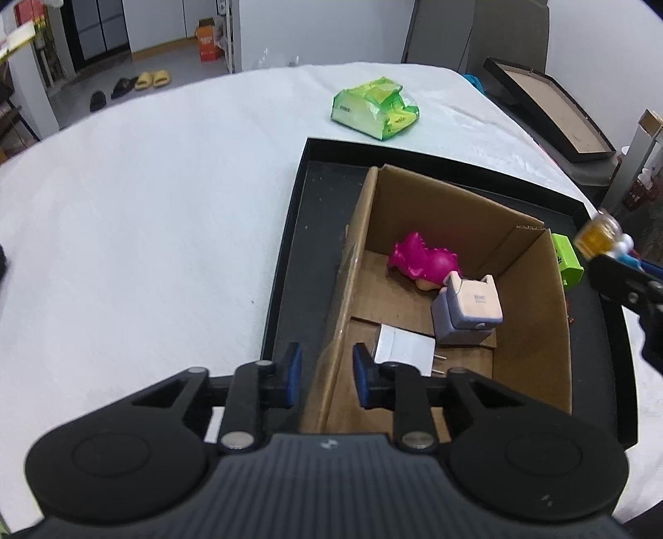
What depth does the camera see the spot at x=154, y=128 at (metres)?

About 0.394 m.

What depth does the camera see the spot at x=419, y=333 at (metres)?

About 0.244 m.

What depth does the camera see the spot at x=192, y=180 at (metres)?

About 0.333 m.

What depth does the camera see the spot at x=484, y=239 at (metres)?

About 0.231 m.

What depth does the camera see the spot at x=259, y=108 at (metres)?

About 0.430 m.

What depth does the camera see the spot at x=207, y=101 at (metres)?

About 0.439 m.

